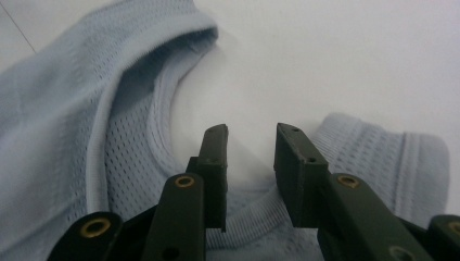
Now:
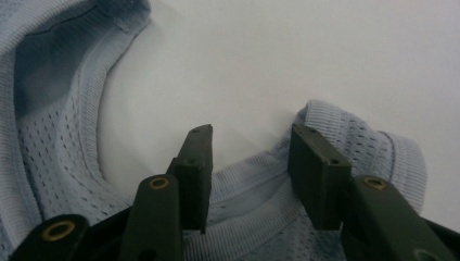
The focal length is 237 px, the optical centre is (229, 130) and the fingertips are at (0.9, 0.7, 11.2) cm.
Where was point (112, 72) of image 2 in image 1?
[182, 81]
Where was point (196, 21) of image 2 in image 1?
[254, 46]
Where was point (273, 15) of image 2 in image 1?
[319, 41]
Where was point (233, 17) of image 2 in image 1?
[285, 43]
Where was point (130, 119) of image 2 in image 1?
[196, 120]
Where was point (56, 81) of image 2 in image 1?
[142, 85]
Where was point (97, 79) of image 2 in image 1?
[171, 86]
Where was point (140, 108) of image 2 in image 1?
[204, 112]
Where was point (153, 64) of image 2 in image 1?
[217, 79]
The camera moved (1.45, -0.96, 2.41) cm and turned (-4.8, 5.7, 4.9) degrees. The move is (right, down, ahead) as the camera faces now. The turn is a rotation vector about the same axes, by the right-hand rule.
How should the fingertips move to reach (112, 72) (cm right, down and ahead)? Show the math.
In image 1: (182, 81)
Lens distortion: small
Corrected for the turn = (182, 81) rotated by (4.8, -5.7, -4.9) degrees = (151, 64)
Disparity in x = 151 − 112 = 39 px
Pixels from centre = 151 − 229 = -78 px
Depth = (focal length × move right − pixels from centre × move ahead) ÷ disparity = (237 × 1.45 − (-78) × 2.41) ÷ 39 = (343.65 − (-187.98)) ÷ 39 = 531.63 ÷ 39 = 13.6 cm
Right of the camera = (x − centre x) × depth ÷ focal length = (112 − 229) × 13.6 ÷ 237 = -6.7 cm
Down from the camera = (y − centre y) × depth ÷ focal length = (72 − 130) × 13.6 ÷ 237 = -3.3 cm
Offset = (right, down, depth) − fingertips = (-6.7, -3.3, 13.6) − (0.9, 0.7, 11.2) = (-7.6, -4.0, 2.4) cm
Between the fingers? no
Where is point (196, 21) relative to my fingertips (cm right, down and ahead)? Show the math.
In image 1: (254, 46)
Lens distortion: small
Corrected for the turn = (254, 46) rotated by (4.8, -5.7, -4.9) degrees = (222, 22)
Disparity in x = 222 − 196 = 26 px
Pixels from centre = 222 − 229 = -7 px
Depth = (focal length × move right − pixels from centre × move ahead) ÷ disparity = (237 × 1.45 − (-7) × 2.41) ÷ 26 = (343.65 − (-16.87)) ÷ 26 = 360.52 ÷ 26 = 13.9 cm
Right of the camera = (x − centre x) × depth ÷ focal length = (196 − 229) × 13.9 ÷ 237 = -1.9 cm
Down from the camera = (y − centre y) × depth ÷ focal length = (21 − 130) × 13.9 ÷ 237 = -6.4 cm
Offset = (right, down, depth) − fingertips = (-1.9, -6.4, 13.9) − (0.9, 0.7, 11.2) = (-2.8, -7.1, 2.7) cm
Between the fingers? no
